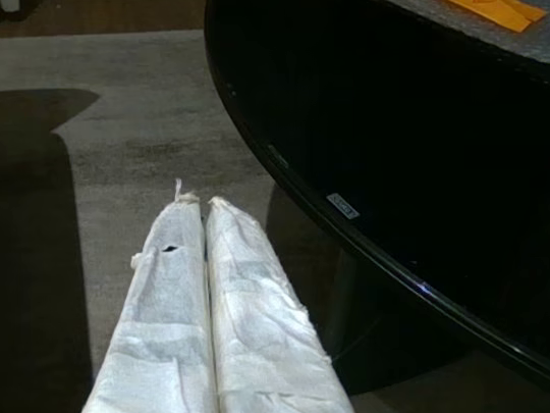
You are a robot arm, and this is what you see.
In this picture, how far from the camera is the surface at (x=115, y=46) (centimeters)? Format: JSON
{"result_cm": 140}
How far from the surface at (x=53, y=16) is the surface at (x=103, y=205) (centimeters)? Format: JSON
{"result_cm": 63}
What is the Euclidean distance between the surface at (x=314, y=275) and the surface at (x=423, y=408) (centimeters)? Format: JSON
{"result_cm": 24}
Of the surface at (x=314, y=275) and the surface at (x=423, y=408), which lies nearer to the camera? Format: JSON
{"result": "surface at (x=423, y=408)"}
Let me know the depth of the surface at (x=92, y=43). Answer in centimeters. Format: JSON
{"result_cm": 140}
